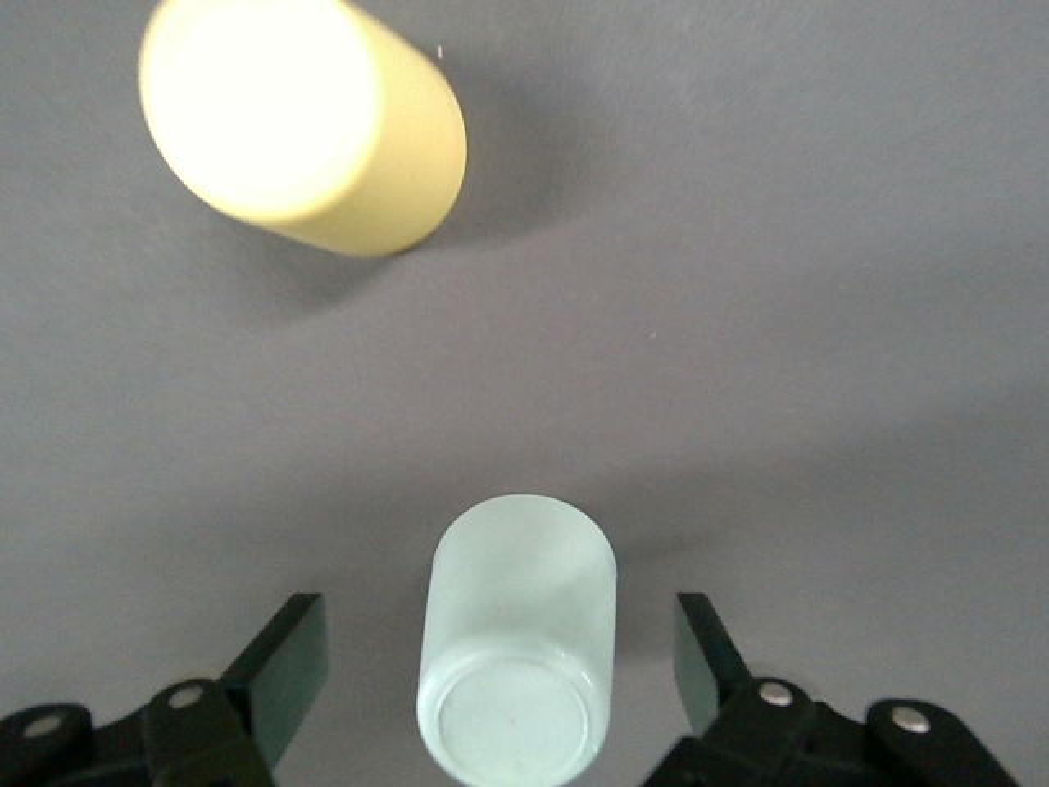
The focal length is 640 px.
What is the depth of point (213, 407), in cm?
24.8
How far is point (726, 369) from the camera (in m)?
0.243
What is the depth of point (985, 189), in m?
0.227
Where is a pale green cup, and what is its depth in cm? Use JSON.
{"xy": [517, 658], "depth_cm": 17.2}
